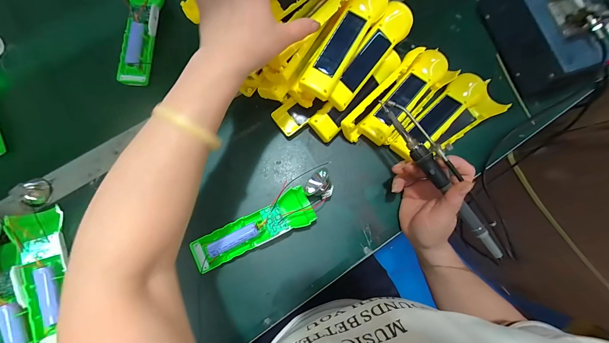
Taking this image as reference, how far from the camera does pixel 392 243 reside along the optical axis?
526mm

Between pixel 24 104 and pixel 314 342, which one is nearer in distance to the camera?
pixel 314 342

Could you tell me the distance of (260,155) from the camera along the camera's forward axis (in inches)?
15.06

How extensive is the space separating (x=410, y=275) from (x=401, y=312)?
274 mm

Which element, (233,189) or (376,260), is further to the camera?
(376,260)

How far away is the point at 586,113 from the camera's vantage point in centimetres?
50.8

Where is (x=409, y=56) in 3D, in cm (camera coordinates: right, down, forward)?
(15.5, -17.0, 38.5)

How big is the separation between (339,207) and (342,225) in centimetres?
2.5

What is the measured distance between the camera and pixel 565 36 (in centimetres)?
38.5

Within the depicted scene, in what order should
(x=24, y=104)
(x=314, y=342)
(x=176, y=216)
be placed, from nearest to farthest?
(x=176, y=216) < (x=314, y=342) < (x=24, y=104)

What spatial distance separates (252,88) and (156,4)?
0.222m

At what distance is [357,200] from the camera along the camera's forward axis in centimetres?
37.2

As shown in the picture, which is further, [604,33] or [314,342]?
[604,33]

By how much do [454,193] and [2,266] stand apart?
1.785ft

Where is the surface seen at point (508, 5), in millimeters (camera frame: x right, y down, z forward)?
(314, -255, 399)

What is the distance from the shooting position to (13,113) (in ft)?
1.396

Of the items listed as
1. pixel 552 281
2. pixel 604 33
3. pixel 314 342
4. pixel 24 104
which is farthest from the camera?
pixel 552 281

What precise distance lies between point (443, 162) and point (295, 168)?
19.0 cm

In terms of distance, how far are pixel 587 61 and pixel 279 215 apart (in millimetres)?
485

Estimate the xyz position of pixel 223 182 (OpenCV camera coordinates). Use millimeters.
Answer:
(-117, 15, 373)

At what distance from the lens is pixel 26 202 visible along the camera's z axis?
345 millimetres

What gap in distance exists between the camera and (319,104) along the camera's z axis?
381 millimetres

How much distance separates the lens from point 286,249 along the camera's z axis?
0.356m
